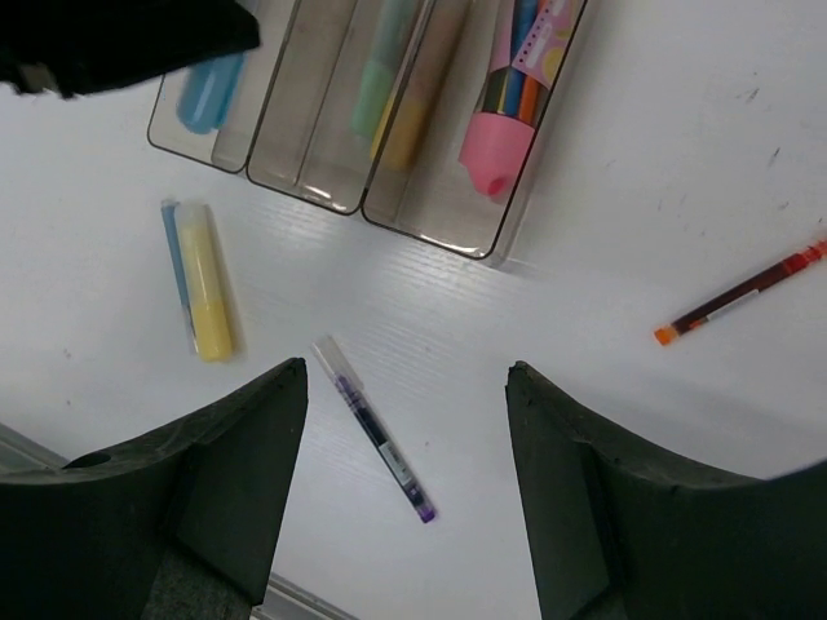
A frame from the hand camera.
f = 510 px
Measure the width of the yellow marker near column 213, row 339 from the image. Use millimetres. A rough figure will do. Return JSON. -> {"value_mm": 23}
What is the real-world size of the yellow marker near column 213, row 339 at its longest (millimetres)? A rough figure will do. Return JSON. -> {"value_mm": 116}
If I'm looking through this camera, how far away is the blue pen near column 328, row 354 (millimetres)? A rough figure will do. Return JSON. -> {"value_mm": 353}
